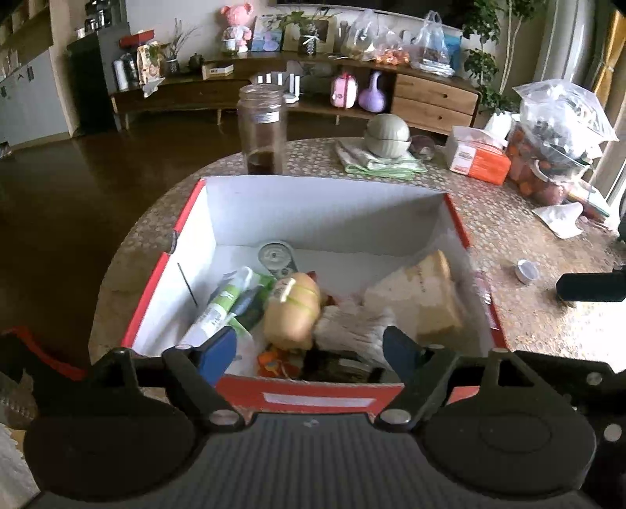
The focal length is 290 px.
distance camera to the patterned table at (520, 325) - 31 cm
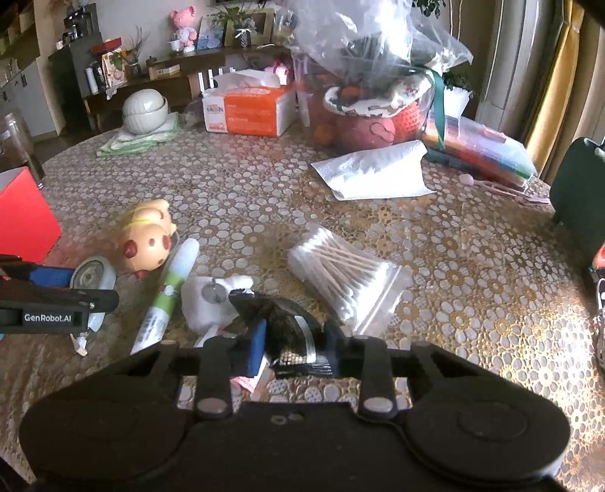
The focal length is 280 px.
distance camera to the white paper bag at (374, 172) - 31 cm
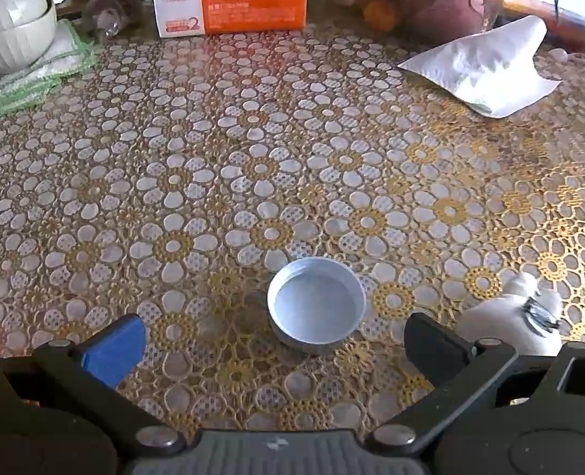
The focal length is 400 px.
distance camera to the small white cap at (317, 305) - 17 cm
